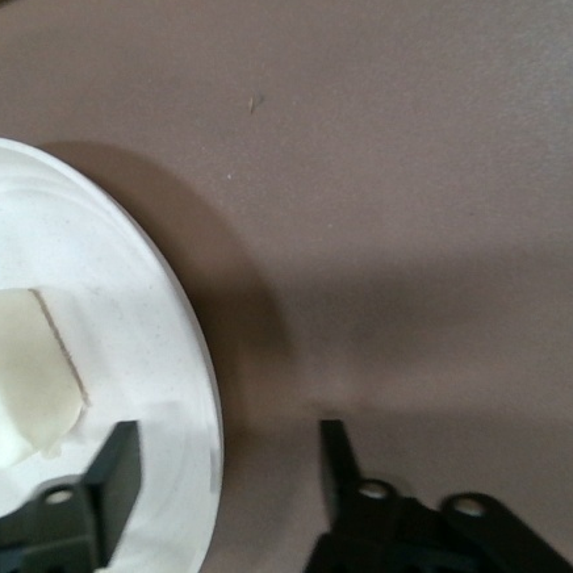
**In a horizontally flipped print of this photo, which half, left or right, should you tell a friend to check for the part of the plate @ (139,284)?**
right

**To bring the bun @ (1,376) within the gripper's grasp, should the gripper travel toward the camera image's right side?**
no

